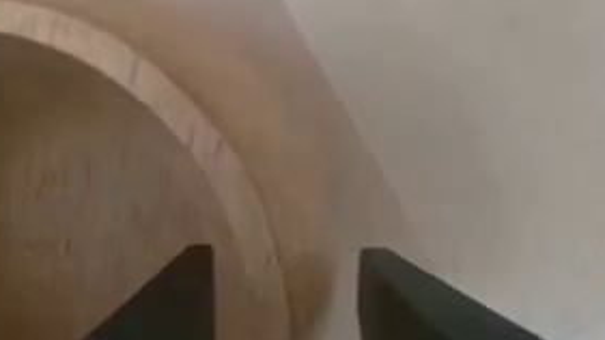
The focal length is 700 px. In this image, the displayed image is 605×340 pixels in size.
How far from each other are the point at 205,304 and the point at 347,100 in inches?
2.60

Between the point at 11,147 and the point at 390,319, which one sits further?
the point at 11,147

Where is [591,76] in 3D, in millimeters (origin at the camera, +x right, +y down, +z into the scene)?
(55, -18, 142)

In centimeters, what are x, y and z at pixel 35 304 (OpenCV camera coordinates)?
(-5.5, 2.8, 13.9)

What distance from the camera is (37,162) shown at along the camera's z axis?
0.136 metres

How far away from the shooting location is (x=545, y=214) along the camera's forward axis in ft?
0.481

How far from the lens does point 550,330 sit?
150mm

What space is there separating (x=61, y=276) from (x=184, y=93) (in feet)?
0.232

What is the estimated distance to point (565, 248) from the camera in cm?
14.7

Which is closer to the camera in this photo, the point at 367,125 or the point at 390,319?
the point at 390,319

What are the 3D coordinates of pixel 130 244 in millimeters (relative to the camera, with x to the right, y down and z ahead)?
(-35, 15, 139)

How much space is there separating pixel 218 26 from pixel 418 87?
4.3cm

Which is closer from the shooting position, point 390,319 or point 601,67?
point 390,319

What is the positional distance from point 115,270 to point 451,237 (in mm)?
69

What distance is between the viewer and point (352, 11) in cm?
14.3

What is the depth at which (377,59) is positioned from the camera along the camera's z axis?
144 millimetres

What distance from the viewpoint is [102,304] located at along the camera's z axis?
0.141m

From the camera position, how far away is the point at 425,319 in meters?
0.081

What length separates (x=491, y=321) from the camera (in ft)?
0.267

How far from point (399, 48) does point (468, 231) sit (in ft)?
0.131

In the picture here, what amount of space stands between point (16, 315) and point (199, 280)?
0.066m
